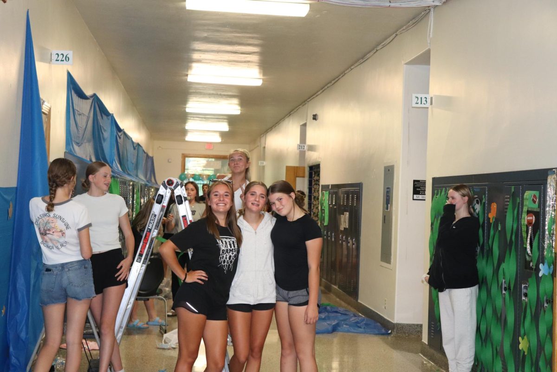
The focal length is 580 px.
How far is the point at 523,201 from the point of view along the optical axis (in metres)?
3.90

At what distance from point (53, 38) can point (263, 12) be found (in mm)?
2037

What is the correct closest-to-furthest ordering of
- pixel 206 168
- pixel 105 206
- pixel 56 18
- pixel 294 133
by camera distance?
pixel 105 206
pixel 56 18
pixel 294 133
pixel 206 168

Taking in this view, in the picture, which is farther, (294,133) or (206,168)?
(206,168)

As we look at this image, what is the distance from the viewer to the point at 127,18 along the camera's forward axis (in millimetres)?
6551

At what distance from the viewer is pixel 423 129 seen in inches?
258

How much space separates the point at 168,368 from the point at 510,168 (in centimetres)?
311

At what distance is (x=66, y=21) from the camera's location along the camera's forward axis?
5684mm

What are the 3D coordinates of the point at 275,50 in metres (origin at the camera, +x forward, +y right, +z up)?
(7.77, -0.04, 1.79)

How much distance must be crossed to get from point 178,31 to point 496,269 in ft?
15.3

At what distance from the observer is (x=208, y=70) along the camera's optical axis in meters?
9.18

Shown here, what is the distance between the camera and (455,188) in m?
4.51

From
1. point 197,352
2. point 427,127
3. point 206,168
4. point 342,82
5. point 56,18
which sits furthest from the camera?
point 206,168

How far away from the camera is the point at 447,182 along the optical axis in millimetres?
5141

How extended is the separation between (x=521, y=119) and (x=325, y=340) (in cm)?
321

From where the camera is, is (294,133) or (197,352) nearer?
(197,352)

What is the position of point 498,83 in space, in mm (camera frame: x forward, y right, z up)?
(4340, 1633, 757)

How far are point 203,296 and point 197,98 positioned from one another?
9.13 meters

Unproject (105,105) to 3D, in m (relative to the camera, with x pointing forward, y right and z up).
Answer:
(8.43, -2.50, 1.16)

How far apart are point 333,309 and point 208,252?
465cm

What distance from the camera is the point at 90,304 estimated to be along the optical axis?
3.92 metres

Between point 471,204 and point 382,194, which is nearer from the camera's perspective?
point 471,204

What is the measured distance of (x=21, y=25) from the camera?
156 inches
